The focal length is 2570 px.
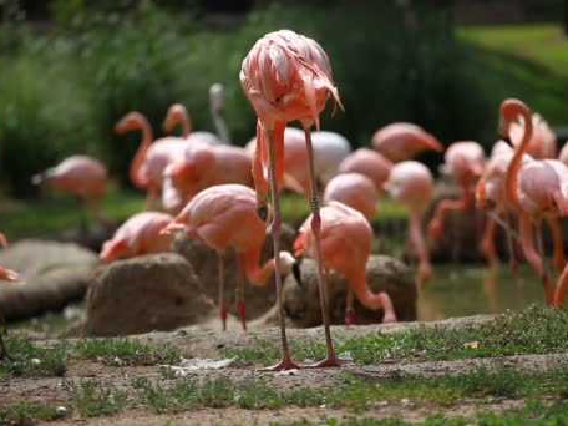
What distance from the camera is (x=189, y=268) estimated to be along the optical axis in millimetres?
18412

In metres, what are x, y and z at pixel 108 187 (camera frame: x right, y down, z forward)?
(-2.52, -0.37, 37.02)

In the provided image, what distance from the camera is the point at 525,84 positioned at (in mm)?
41251

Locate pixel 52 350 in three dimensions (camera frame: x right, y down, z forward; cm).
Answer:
(-121, 72, 1346)

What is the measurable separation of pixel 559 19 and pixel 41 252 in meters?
25.4

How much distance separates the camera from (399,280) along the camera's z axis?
1821cm

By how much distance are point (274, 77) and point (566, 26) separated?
34.5 meters

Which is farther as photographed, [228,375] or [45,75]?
[45,75]

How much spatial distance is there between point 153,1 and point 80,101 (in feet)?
26.5

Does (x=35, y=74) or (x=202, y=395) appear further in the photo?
(x=35, y=74)

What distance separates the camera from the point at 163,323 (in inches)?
721

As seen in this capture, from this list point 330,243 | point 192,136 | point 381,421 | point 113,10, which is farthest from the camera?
point 113,10

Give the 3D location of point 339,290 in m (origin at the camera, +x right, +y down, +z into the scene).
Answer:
(0.39, 0.55, 18.01)

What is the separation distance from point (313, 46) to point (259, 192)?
1.47 meters

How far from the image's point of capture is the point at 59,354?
13.2m

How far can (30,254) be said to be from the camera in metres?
25.0

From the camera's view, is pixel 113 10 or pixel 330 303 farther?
pixel 113 10

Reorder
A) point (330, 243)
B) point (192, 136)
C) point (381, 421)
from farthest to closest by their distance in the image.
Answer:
point (192, 136) → point (330, 243) → point (381, 421)

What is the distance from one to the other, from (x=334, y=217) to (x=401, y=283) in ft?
6.45

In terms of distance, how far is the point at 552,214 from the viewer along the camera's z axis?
712 inches

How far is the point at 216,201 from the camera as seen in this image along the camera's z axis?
1639cm

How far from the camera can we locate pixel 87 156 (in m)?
35.4

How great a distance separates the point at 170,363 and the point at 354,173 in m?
8.88
